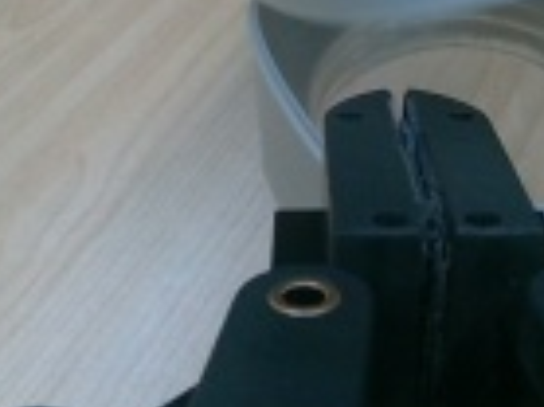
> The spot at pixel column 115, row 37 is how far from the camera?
Around 29.7 cm.
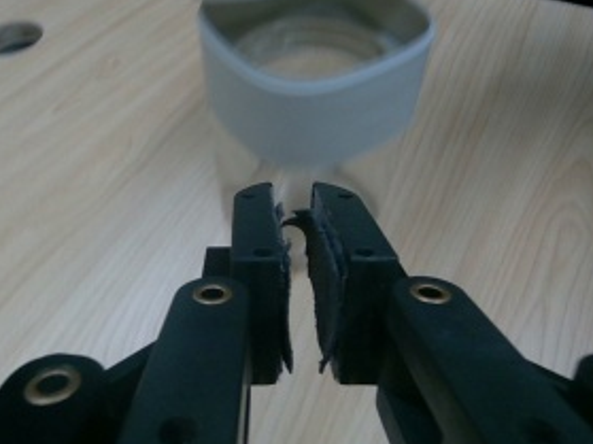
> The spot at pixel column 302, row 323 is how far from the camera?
Around 20.2 cm.
